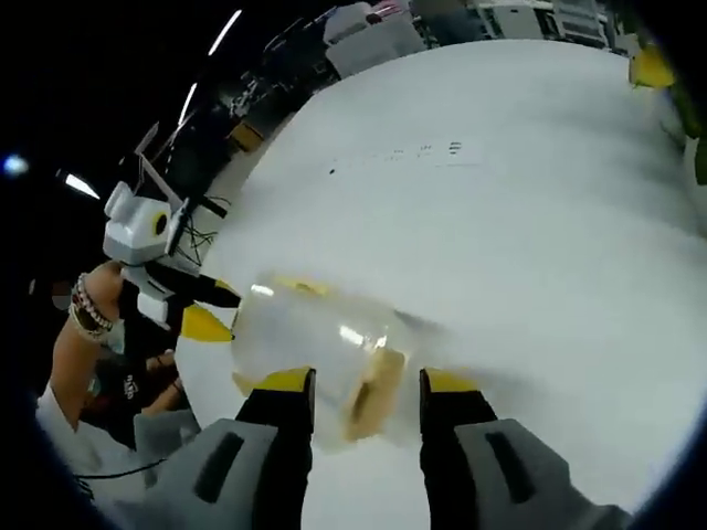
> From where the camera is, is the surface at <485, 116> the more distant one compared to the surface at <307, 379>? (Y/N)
Y
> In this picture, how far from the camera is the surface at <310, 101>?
31.7 inches
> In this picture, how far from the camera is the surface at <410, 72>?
17.5 inches
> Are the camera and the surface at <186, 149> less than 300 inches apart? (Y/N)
Y
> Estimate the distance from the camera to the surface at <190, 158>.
151.0 inches
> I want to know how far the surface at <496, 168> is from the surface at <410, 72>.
18.5 inches
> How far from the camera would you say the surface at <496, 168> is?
8.3 inches
